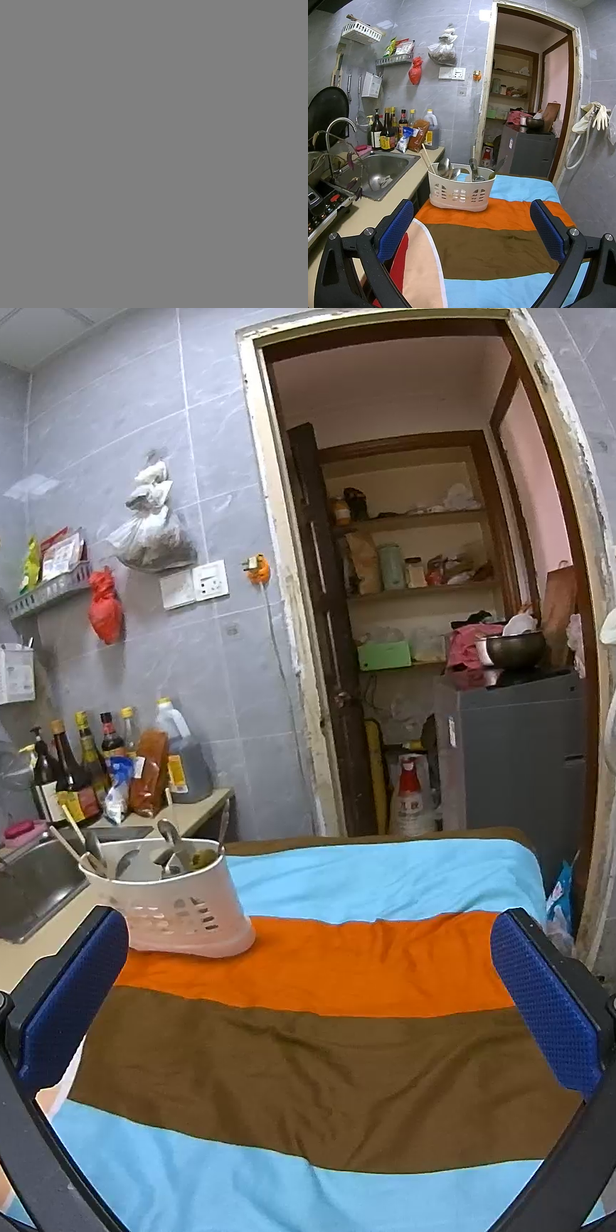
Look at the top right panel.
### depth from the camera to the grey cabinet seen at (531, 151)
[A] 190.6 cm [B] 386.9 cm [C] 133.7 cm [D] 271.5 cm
C

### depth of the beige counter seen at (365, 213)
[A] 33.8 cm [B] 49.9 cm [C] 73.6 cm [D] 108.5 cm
A

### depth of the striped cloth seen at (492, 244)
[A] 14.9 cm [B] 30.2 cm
B

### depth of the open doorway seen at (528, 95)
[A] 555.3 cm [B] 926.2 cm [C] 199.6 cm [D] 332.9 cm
C

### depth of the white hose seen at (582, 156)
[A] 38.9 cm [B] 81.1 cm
B

